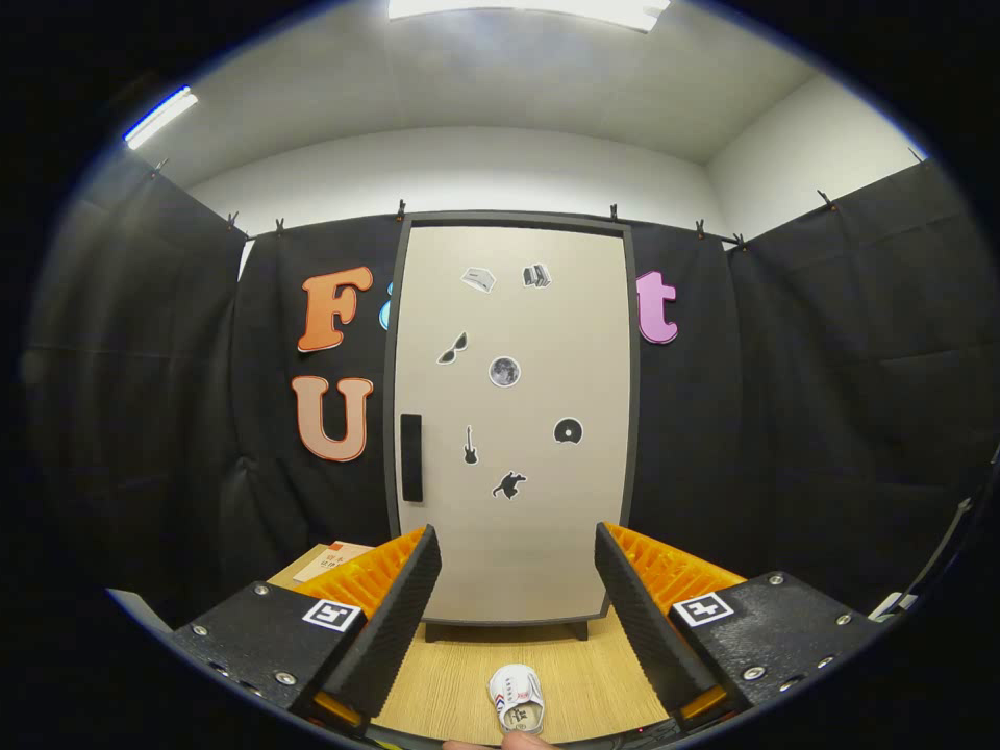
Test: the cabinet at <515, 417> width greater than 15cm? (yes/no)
yes
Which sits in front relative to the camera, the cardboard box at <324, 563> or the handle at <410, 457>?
the handle
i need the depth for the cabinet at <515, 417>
18.6in
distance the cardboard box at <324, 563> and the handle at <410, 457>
21.2in
